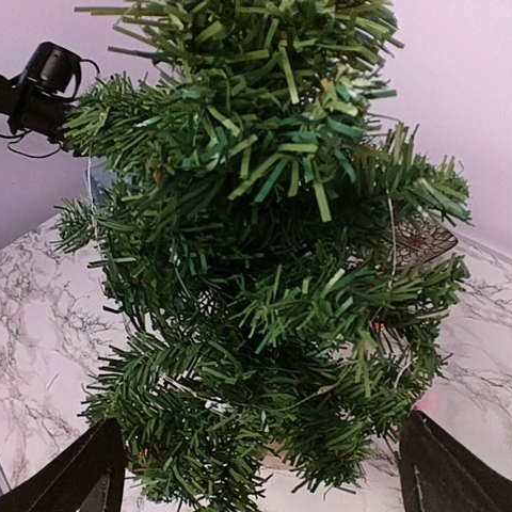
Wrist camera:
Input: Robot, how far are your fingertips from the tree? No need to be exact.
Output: ~7 centimeters
